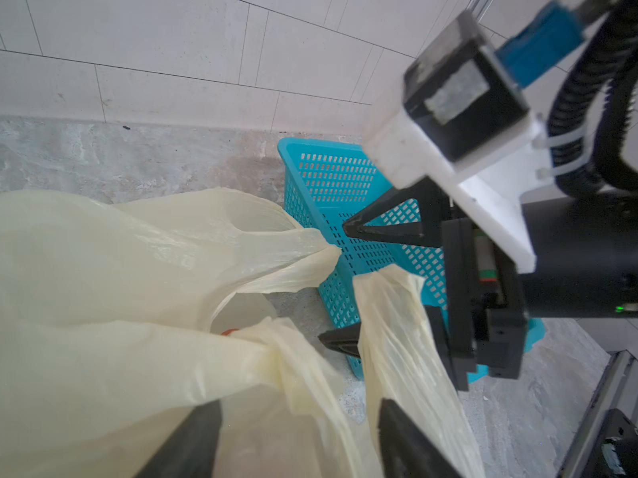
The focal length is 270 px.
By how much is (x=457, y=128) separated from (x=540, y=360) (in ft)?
1.883

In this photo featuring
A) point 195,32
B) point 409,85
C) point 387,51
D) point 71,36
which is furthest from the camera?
point 387,51

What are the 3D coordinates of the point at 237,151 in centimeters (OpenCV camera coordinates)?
(-16.4, -16.1, 52.7)

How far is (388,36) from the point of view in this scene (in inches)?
25.71

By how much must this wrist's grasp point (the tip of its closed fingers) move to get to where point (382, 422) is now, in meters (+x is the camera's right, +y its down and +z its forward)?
(0.029, 0.003, -0.002)

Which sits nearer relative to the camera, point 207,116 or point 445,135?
point 445,135

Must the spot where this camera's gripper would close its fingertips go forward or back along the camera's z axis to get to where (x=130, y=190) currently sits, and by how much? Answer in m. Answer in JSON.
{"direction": "forward", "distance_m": 0.279}

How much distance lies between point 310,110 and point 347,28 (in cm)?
16.9

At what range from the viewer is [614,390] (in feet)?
1.620

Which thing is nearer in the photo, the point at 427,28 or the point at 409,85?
the point at 409,85

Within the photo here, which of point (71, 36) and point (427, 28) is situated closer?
point (71, 36)

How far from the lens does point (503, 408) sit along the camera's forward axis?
396 mm

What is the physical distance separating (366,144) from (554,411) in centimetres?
54.4

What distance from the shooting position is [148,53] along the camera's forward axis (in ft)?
1.430

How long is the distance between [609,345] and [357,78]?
2.570 ft

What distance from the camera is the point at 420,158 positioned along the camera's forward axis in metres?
0.111

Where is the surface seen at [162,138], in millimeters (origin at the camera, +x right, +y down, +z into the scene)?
(-278, -165, 462)

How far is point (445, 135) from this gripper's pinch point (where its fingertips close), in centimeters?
10.5

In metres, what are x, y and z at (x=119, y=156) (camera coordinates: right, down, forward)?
(-0.315, -0.121, 0.404)

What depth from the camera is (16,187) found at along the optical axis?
0.309m

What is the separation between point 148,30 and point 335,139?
46.5cm

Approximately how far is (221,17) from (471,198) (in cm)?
53.2

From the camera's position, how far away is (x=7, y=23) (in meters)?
0.338

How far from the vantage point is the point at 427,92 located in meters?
0.092

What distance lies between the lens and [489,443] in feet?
1.151

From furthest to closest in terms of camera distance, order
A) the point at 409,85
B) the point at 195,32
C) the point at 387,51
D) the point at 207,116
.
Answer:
1. the point at 387,51
2. the point at 207,116
3. the point at 195,32
4. the point at 409,85

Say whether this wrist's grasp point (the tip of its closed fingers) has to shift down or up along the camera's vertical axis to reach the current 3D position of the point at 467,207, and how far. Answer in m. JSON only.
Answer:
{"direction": "up", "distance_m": 0.067}
